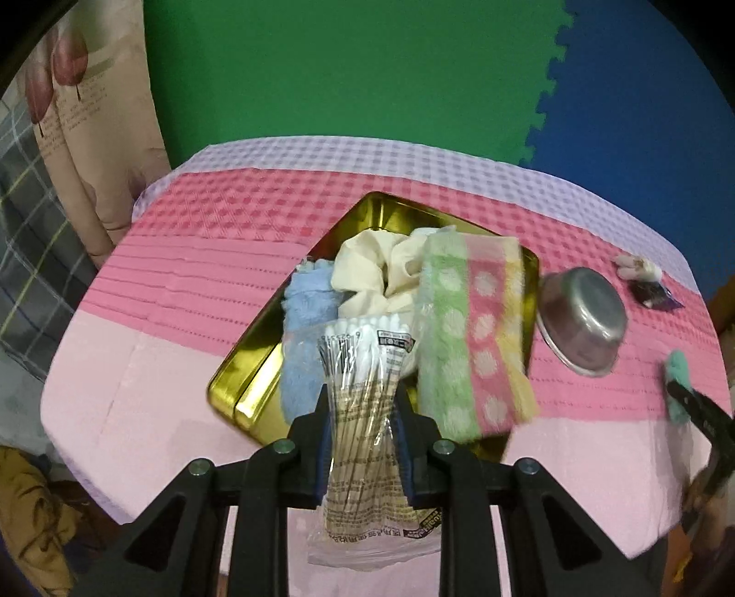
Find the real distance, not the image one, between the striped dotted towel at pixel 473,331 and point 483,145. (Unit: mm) roughly 424 mm
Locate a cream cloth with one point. 368,271
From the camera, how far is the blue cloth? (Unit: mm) roughly 182 mm
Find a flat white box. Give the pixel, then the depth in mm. not in frame
